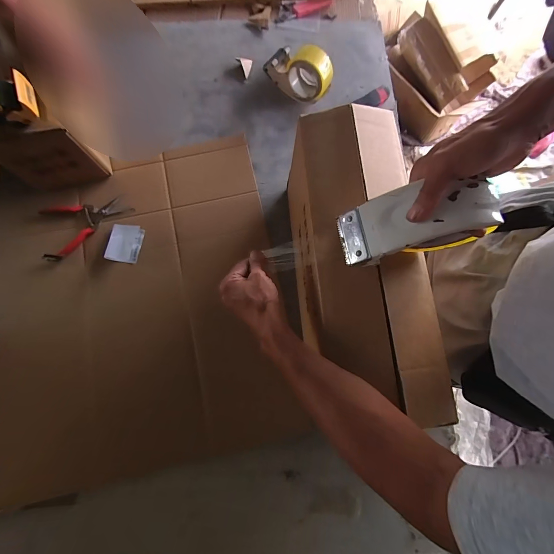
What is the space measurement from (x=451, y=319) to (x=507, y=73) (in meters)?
1.994

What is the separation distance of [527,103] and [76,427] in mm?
794

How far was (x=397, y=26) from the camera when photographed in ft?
5.048

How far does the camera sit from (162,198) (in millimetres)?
643

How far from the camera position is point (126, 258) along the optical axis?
1.990ft

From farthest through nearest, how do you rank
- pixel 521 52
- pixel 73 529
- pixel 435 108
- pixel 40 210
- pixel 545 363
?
pixel 521 52 → pixel 435 108 → pixel 40 210 → pixel 73 529 → pixel 545 363

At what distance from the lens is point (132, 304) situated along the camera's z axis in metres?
0.609

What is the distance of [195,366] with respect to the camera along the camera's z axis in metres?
0.611

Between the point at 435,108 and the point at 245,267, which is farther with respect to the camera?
the point at 435,108

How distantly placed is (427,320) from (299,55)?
1.994 ft

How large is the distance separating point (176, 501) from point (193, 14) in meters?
1.144

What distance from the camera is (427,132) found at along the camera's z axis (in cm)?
149.7

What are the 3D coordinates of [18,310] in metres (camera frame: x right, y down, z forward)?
(-0.531, 0.069, 0.595)

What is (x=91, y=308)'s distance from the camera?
0.605 m

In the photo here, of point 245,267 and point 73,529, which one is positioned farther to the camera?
point 73,529

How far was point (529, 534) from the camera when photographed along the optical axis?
0.606 ft

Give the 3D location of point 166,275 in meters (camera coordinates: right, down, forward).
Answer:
(-0.236, -0.003, 0.619)

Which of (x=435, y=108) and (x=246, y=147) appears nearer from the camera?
(x=246, y=147)

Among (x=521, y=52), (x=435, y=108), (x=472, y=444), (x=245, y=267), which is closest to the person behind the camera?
(x=245, y=267)

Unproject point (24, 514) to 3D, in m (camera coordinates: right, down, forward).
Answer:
(-0.440, 0.413, 0.505)

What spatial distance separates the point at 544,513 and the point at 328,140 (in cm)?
42.5

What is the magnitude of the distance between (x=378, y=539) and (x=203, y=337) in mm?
486

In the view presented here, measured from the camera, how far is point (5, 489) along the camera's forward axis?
51.1 centimetres
